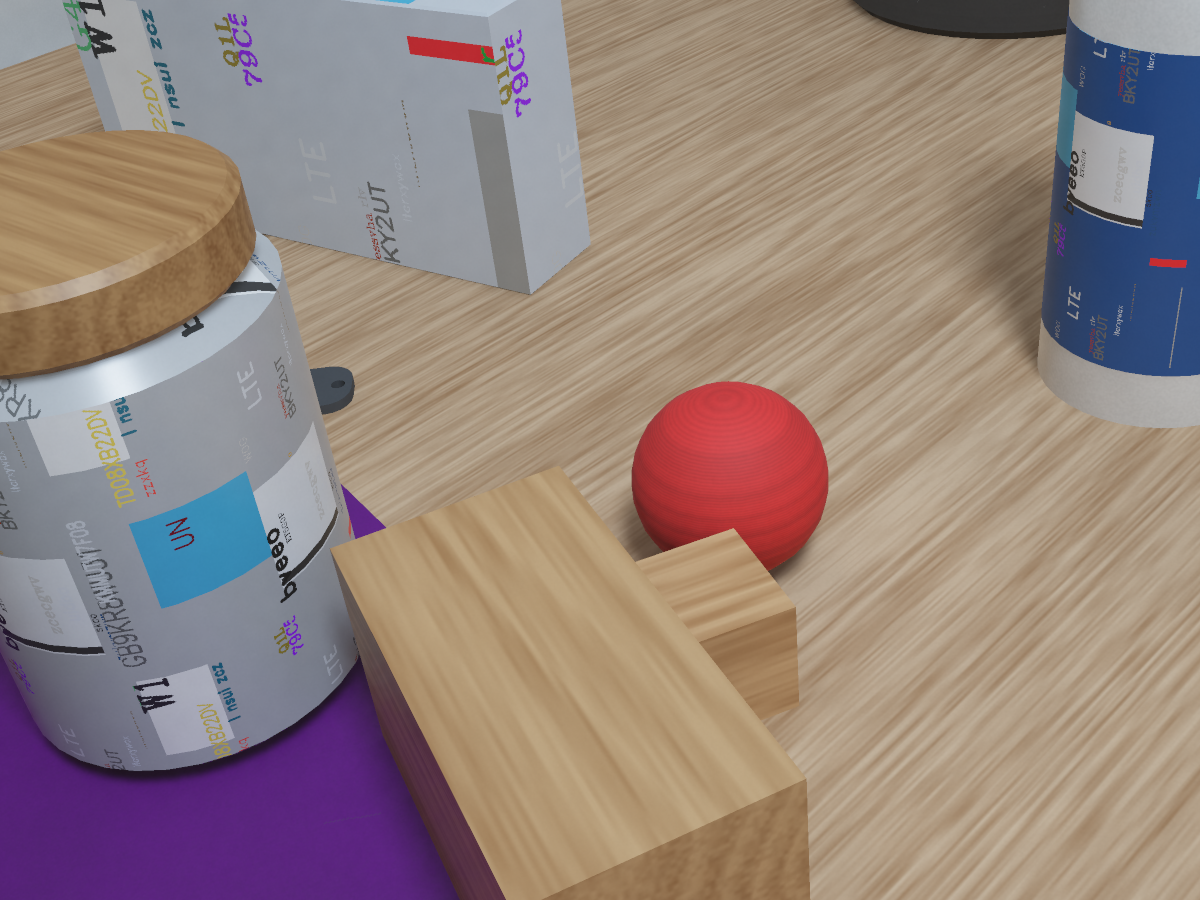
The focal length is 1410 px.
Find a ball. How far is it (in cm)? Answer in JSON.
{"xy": [731, 471], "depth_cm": 28.7}
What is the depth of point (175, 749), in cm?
27.4
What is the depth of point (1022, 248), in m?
0.42
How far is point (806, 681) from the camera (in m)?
0.29
